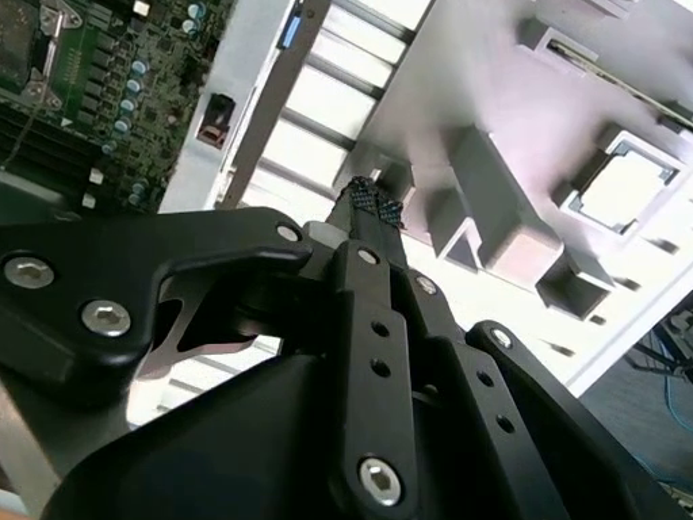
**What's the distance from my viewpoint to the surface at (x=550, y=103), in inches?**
13.8 in

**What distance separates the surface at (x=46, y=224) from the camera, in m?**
0.081 m

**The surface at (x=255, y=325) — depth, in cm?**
10.9 cm

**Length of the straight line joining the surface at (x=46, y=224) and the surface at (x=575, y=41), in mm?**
336 mm

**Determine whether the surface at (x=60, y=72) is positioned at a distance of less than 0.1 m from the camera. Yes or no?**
No

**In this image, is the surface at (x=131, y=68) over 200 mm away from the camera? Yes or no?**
Yes

